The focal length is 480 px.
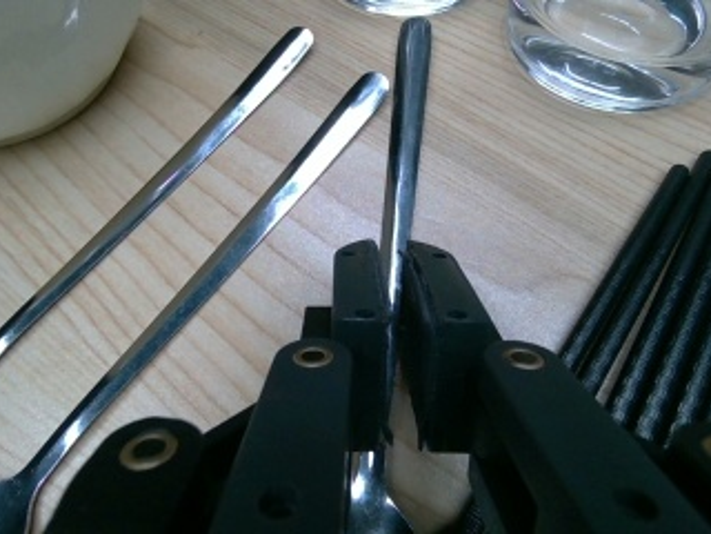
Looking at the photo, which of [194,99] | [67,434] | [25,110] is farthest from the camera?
[194,99]

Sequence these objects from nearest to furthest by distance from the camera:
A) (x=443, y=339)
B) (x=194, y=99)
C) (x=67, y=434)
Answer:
(x=443, y=339), (x=67, y=434), (x=194, y=99)

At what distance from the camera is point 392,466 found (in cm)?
9.2

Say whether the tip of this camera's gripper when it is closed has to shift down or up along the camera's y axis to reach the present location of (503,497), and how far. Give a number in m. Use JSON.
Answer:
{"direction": "down", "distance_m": 0.024}

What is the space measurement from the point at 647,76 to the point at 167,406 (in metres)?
0.146

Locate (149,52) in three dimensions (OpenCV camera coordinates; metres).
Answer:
(-0.067, -0.070, 0.155)

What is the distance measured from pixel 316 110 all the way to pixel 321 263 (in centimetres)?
5.0

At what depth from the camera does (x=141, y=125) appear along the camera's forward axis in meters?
0.141

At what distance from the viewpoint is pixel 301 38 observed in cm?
15.3

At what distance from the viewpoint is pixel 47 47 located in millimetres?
114

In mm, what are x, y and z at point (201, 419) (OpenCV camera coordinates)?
(-33, 33, 104)

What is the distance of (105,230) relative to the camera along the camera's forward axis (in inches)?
4.95

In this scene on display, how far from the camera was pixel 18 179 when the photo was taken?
0.135 meters

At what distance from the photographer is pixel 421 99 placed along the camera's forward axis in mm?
140

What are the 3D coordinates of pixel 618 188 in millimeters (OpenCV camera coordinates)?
(68, -20, 125)

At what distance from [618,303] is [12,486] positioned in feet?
0.448

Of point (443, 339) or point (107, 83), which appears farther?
point (107, 83)

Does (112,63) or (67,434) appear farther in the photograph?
(112,63)

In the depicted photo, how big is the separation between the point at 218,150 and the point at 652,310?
11.7cm

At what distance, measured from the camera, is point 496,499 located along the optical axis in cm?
6.5

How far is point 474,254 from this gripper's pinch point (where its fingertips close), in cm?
2.4

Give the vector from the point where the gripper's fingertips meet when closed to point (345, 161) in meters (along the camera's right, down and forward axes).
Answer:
(-0.010, -0.035, 0.020)

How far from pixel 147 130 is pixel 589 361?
0.132m

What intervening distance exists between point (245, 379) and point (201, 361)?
0.011 metres

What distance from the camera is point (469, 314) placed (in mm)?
76

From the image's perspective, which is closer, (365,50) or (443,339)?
(443,339)

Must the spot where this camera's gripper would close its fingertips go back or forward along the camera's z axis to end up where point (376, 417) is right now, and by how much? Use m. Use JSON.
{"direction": "back", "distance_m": 0.034}
